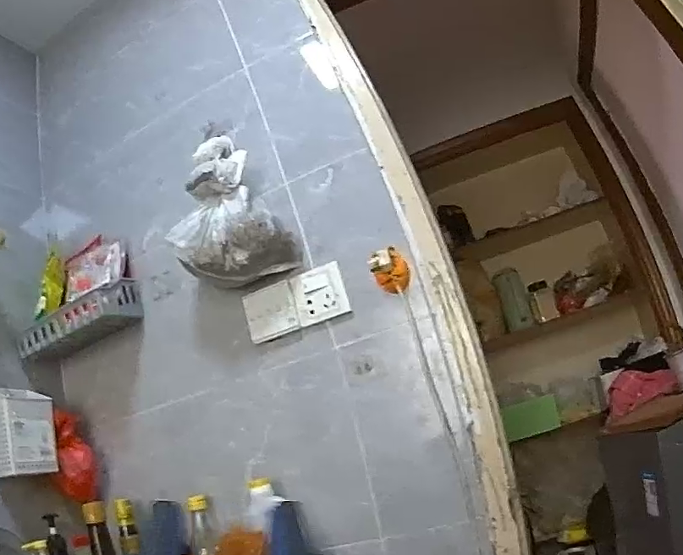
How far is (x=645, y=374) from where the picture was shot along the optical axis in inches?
61.38

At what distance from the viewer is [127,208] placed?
999mm

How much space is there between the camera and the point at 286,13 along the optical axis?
0.99 m

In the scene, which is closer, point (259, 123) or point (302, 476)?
point (302, 476)

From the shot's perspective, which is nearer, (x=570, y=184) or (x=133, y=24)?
(x=133, y=24)

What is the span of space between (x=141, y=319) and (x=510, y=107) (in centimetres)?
179.8

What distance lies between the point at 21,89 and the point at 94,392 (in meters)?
0.90

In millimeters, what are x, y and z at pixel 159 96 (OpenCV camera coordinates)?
(-371, -412, 1047)

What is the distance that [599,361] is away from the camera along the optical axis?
1835 millimetres

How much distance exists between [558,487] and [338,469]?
4.677 feet

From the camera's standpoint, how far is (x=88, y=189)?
1055 millimetres

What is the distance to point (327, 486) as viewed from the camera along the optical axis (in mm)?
737

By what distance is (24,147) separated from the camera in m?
1.11

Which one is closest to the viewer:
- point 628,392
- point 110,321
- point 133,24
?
point 110,321

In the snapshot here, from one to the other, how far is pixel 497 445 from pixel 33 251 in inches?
39.51

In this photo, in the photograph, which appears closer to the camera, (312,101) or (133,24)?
(312,101)

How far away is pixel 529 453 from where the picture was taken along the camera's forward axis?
183.8cm

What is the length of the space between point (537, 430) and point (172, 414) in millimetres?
1353

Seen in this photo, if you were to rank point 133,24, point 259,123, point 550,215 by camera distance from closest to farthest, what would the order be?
point 259,123, point 133,24, point 550,215

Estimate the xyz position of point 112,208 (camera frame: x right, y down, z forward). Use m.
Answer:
(-0.467, -0.158, 1.015)

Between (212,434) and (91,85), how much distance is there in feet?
3.02

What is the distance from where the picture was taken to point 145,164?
1011 mm

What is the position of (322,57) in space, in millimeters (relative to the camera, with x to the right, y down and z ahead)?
(-17, -423, 938)
